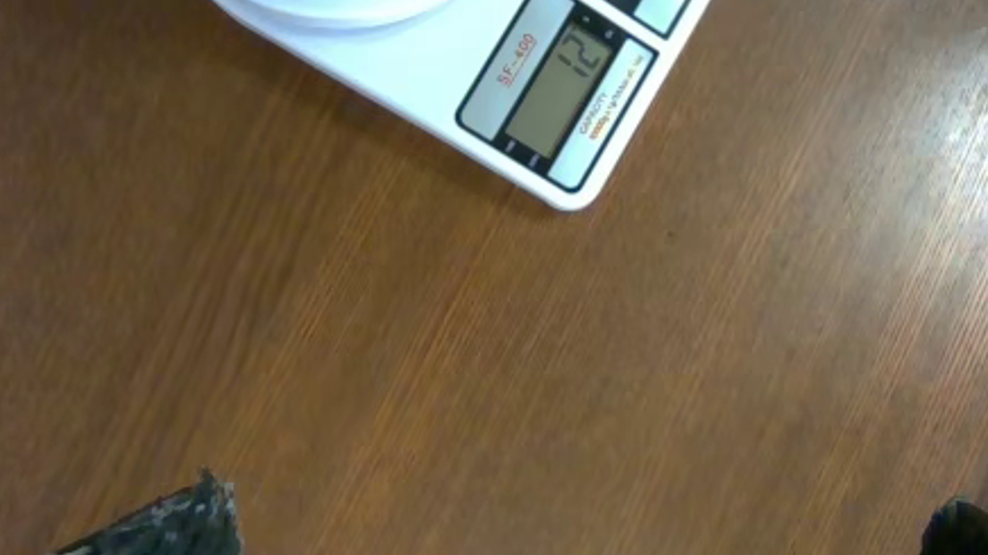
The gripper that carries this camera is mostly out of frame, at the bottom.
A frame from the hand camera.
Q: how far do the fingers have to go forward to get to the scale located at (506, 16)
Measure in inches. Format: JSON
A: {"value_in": 8.9}
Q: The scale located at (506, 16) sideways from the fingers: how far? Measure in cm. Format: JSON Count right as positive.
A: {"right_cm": -3.2}
